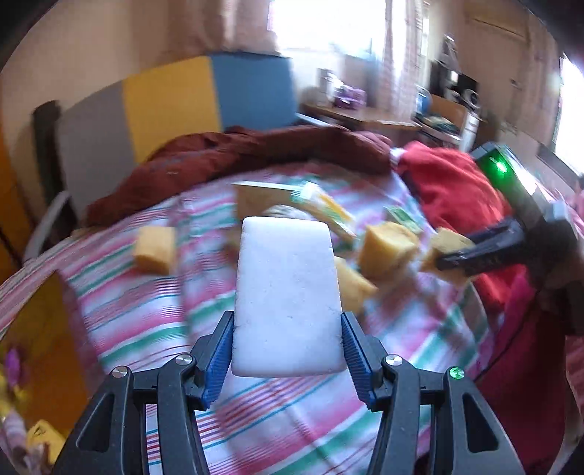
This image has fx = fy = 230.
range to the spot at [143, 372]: 2.5 inches.
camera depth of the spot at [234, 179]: 17.8 inches.
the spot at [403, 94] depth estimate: 47.8 inches.
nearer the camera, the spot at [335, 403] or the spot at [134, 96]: The spot at [335, 403].
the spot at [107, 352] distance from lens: 6.6 inches.
